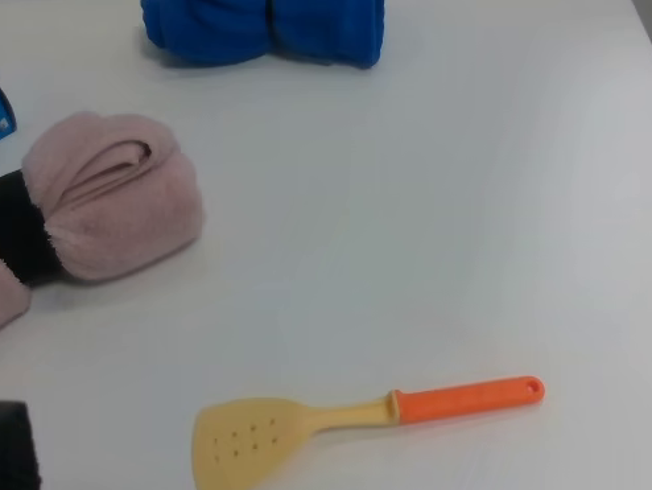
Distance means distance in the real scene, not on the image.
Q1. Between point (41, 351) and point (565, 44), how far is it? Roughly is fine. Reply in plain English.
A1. Point (565, 44) and point (41, 351) sit about 39 cm from each other.

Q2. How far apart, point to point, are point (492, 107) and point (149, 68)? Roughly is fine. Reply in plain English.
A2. Measured point to point, point (492, 107) and point (149, 68) are 24 cm apart.

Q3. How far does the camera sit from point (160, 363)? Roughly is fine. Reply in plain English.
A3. Point (160, 363) has a depth from the camera of 43 cm.

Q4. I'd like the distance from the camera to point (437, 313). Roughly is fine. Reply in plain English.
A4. The estimated depth of point (437, 313) from the camera is 43 cm.

